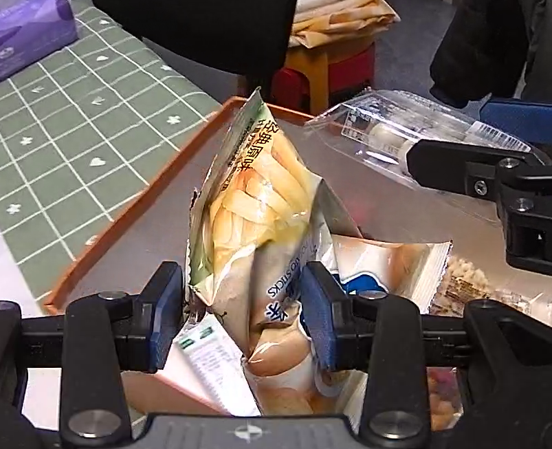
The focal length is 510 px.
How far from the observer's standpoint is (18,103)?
1.881 feet

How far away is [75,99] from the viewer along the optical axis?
571 mm

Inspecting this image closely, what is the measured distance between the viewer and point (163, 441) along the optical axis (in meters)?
0.061

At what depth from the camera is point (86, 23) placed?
27.51 inches

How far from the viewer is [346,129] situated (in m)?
0.211

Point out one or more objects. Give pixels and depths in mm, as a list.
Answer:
- orange-rimmed tray (139, 206): 313 mm
- purple tissue pack (25, 31): 590 mm
- green checked tablecloth (80, 105): 562 mm

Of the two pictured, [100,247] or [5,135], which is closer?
[100,247]

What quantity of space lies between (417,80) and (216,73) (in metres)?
1.196

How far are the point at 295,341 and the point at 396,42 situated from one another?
2.023m

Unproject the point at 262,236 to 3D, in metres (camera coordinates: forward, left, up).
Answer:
(0.145, 0.004, -0.003)

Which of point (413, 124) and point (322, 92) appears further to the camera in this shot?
point (322, 92)

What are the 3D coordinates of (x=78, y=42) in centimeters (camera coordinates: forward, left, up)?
(66.3, 28.4, 25.6)

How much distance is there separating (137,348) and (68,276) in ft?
0.627

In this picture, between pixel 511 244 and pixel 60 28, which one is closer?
pixel 511 244

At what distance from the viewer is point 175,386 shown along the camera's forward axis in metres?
0.229

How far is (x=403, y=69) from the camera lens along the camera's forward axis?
183.0 centimetres

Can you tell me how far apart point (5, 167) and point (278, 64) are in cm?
35.4

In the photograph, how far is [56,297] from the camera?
265 millimetres
